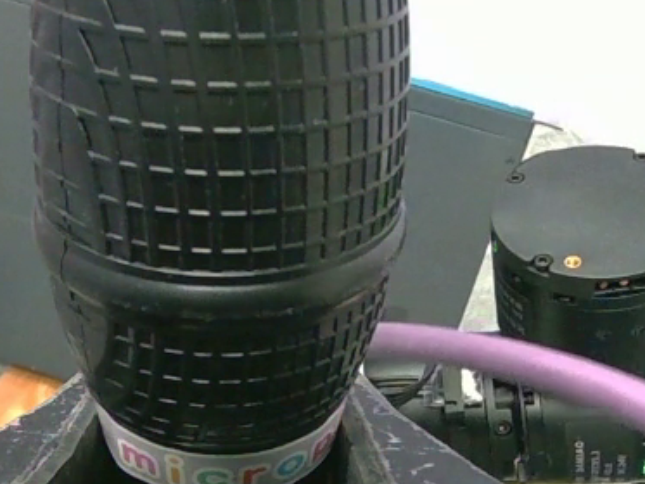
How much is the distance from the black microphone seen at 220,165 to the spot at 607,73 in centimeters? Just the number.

112.3

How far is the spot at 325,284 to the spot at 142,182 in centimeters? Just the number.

2.2

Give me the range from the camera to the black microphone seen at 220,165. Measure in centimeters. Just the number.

7.0

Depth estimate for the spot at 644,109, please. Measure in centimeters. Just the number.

104.3

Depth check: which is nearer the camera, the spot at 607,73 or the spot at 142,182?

spot at 142,182

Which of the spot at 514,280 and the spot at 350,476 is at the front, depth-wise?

spot at 350,476

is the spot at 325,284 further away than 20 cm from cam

No

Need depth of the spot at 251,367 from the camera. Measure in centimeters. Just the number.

8.1

